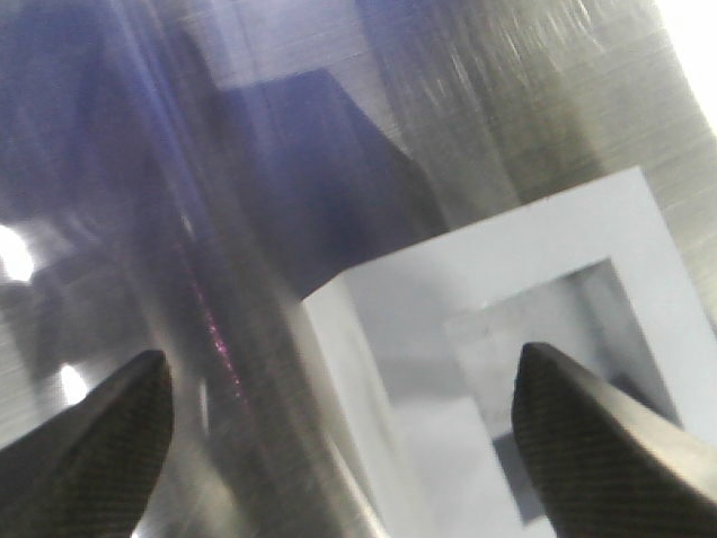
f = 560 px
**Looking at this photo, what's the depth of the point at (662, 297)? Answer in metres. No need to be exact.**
0.15

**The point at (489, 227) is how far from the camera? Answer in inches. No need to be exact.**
6

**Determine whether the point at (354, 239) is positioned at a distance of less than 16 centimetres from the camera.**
no

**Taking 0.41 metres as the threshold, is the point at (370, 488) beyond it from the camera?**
no

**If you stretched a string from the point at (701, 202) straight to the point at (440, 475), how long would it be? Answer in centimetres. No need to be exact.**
21

